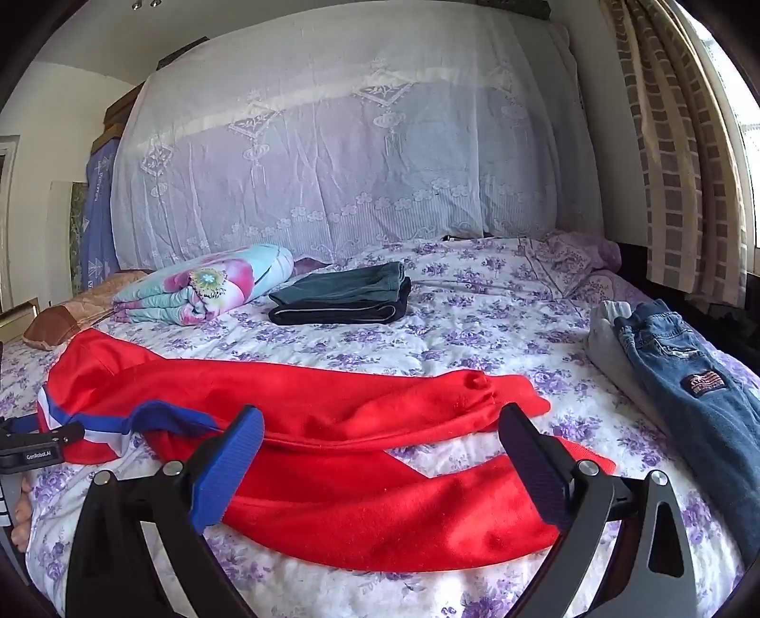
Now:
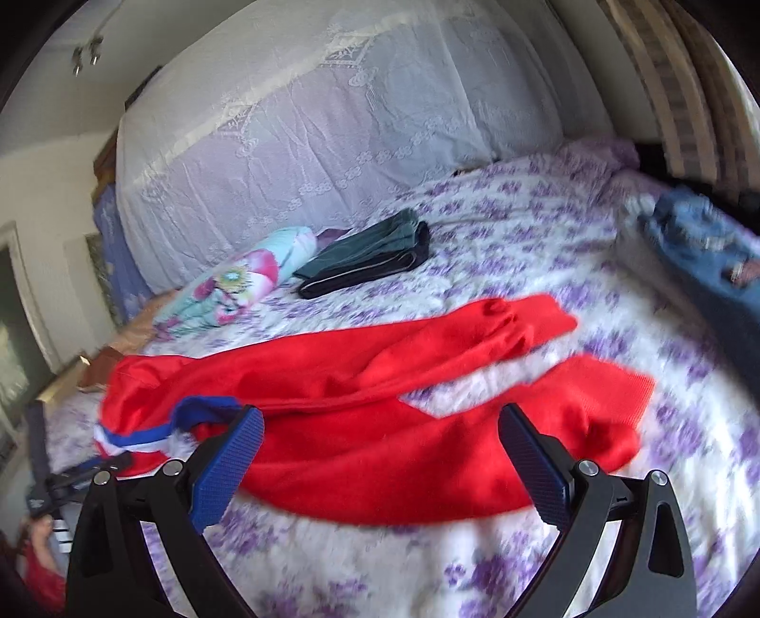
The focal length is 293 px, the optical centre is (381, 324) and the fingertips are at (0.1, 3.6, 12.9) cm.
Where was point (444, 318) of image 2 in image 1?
[427, 381]
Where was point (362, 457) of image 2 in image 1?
[360, 508]
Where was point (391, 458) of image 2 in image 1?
[389, 510]
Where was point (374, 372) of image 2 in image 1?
[360, 422]
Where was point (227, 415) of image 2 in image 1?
[195, 432]
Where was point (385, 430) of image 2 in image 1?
[378, 482]
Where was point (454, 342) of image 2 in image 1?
[438, 407]
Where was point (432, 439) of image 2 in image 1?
[431, 496]
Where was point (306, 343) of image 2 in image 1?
[283, 374]
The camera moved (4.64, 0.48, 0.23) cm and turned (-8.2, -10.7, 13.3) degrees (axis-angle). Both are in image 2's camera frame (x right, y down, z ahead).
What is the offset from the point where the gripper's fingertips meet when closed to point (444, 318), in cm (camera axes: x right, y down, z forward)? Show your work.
Match in image 1: (427, 381)
Lens distortion: small
With the camera's turn undone = (427, 381) rotated by (8.2, 10.7, -13.3) degrees = (492, 321)
Shift in x = 492 - 444 = 48 px
Pixels from centre = 492 - 381 = 111 px
Depth = (focal length * move right - pixels from centre * move ahead) / shift = (293 * 4.64 - 111 * 0.23) / 48 = (1359.52 - 25.53) / 48 = 1333.99 / 48 = 27.8 cm
Right of the camera = (x - centre x) * depth / focal length = (444 - 381) * 27.8 / 293 = 6.0 cm
Down from the camera = (y - centre y) * depth / focal length = (318 - 324) * 27.8 / 293 = -0.6 cm
From the fingertips = (right, down, depth) - fingertips = (6.0, -0.6, 27.8) - (0.1, 3.6, 12.9) = (5.9, -4.2, 14.9) cm
Is that point where the fingertips would close? no
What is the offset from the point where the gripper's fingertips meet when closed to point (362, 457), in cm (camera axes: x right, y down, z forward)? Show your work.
Match in image 1: (360, 508)
Lens distortion: significant, but it mostly cancels in the depth
With the camera's turn undone = (360, 508) rotated by (8.2, 10.7, -13.3) degrees = (450, 450)
Shift in x = 450 - 362 = 88 px
Pixels from centre = 450 - 381 = 69 px
Depth = (focal length * move right - pixels from centre * move ahead) / shift = (293 * 4.64 - 69 * 0.23) / 88 = (1359.52 - 15.87) / 88 = 1343.65 / 88 = 15.3 cm
Right of the camera: about -1.1 cm
Down from the camera: about 7.5 cm
From the fingertips = (right, down, depth) - fingertips = (-1.1, 7.5, 15.3) - (0.1, 3.6, 12.9) = (-1.2, 3.9, 2.4) cm
Is that point where the fingertips would close? no
